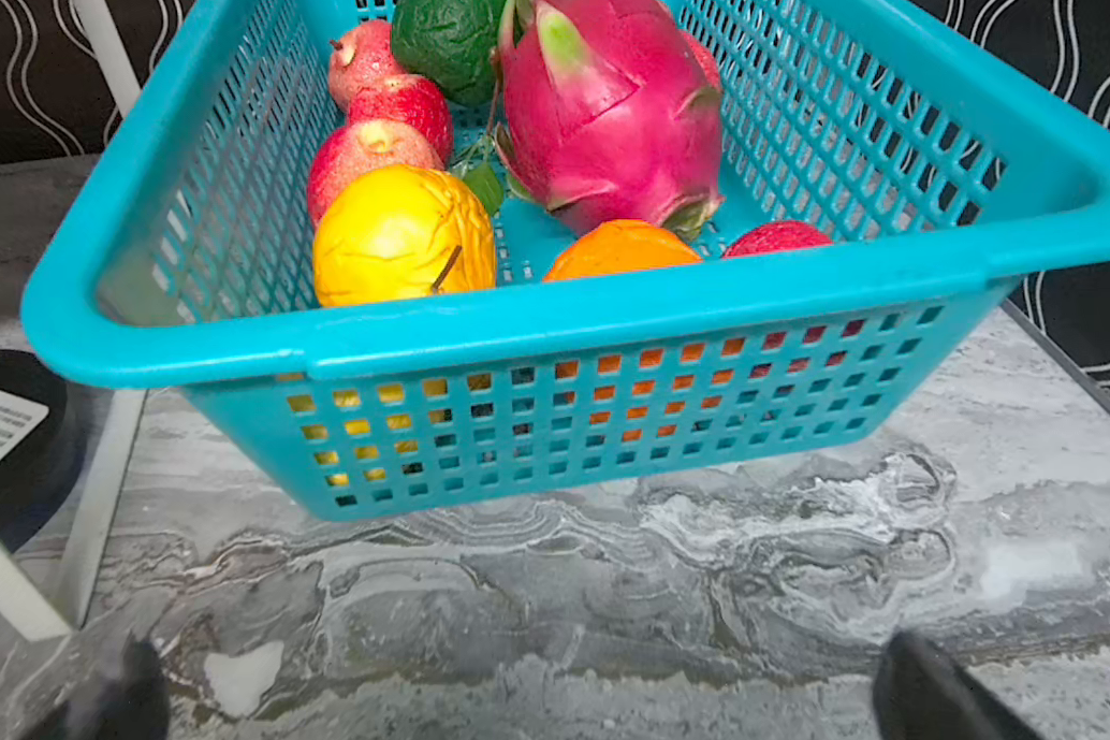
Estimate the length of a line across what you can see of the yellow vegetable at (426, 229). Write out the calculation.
True span ~ 6.1 cm
Opposite edges: (313, 242), (489, 222)
Apparent span = sqrt((489 - 313)**2 + (242 - 222)**2) = 177 px
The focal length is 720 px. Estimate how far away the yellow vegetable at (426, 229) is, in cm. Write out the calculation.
Depth = focal length * true span / apparent span = 720 * 6.1 / 177 = 24.8 cm
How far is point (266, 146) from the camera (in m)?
0.287
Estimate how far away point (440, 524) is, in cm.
22.8
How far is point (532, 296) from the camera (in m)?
0.145
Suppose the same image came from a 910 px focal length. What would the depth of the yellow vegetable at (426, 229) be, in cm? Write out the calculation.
Depth = focal length * true span / apparent span = 910 * 6.1 / 177 = 31.4 cm
